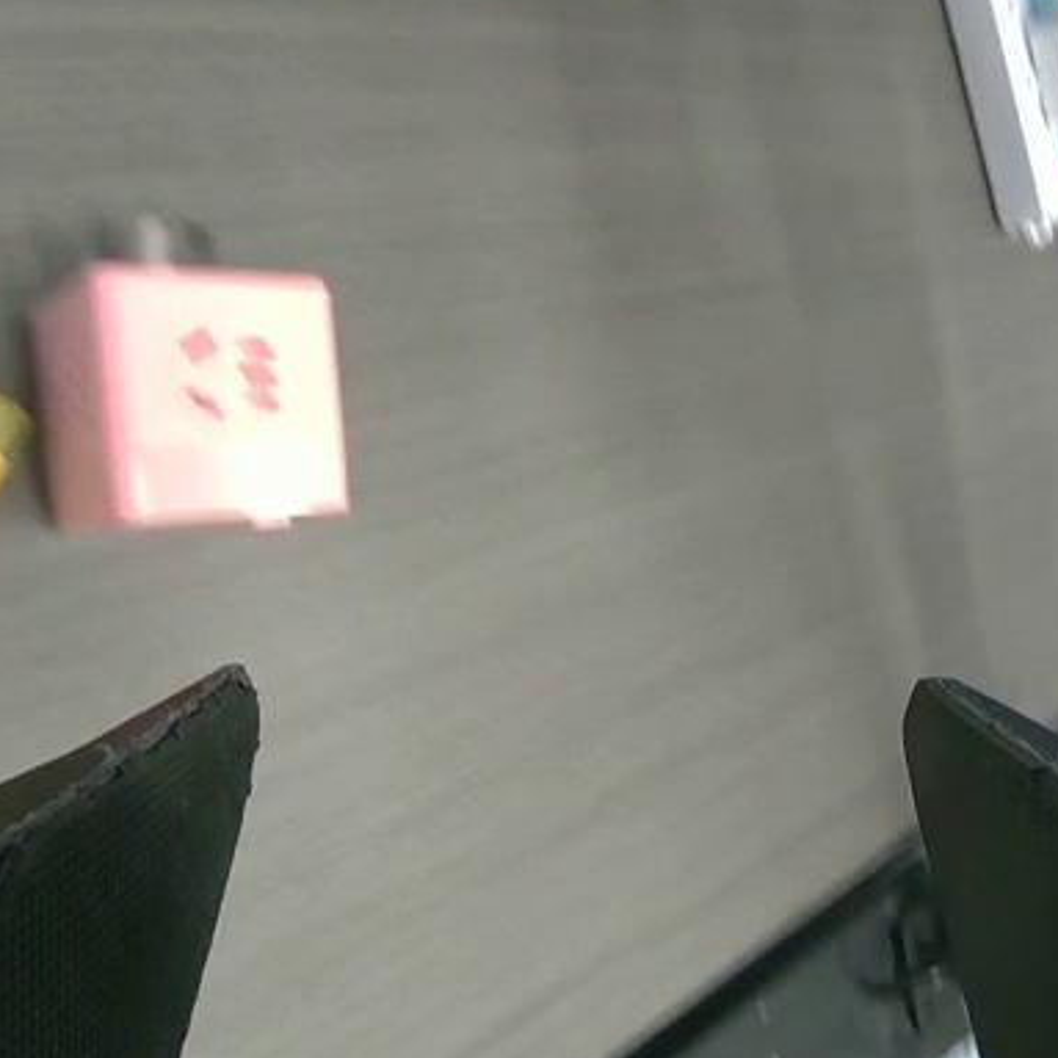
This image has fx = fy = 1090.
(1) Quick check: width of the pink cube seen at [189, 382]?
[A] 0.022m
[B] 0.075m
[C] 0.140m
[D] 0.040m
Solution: [B] 0.075m
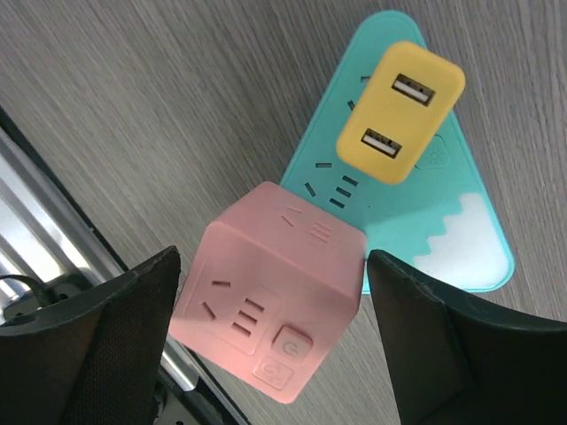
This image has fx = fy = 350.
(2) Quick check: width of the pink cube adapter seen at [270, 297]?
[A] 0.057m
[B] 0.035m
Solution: [A] 0.057m
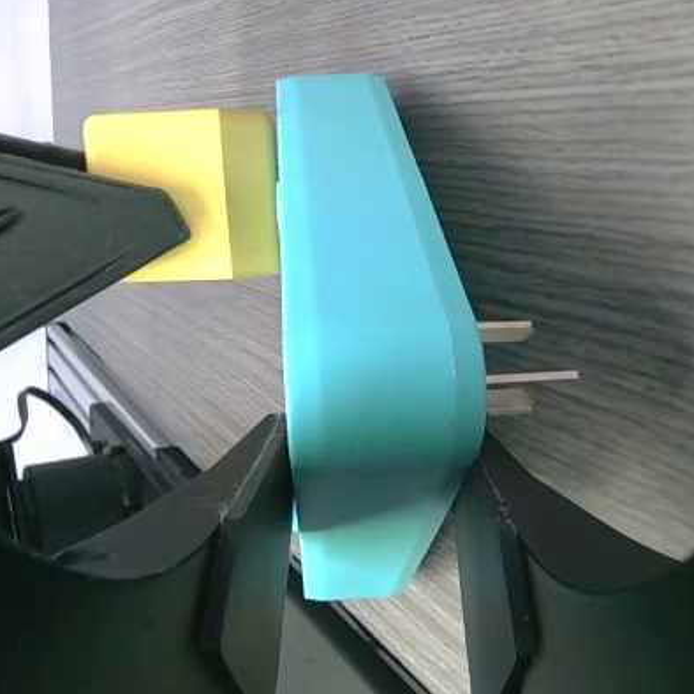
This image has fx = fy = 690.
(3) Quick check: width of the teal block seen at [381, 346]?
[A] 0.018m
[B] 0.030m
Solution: [B] 0.030m
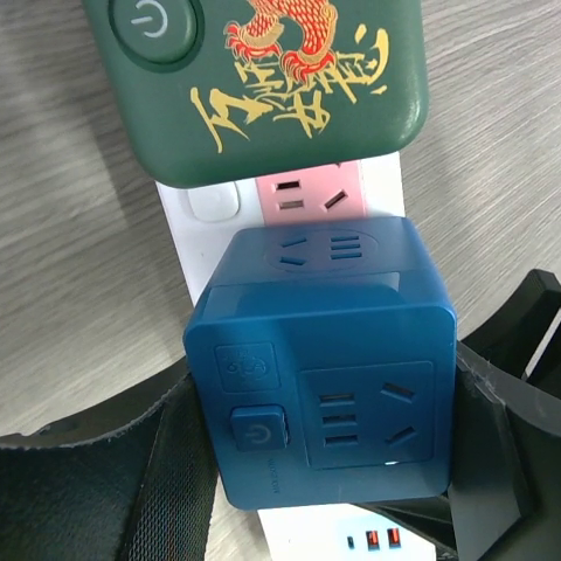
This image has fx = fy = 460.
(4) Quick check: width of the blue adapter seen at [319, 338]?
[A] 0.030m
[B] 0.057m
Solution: [B] 0.057m
